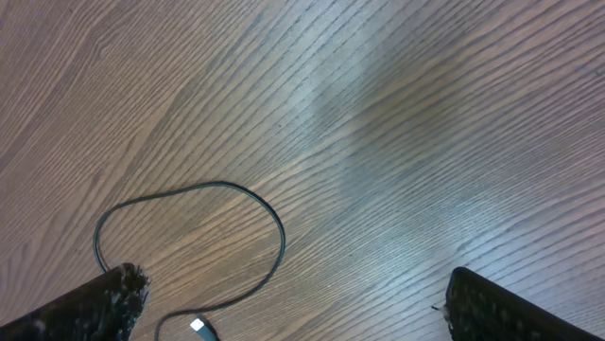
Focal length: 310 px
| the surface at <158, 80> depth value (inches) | 12.0 |
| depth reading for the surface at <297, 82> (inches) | 11.0 |
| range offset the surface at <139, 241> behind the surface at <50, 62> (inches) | 2.1 |
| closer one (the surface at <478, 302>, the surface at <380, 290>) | surface at <478, 302> |
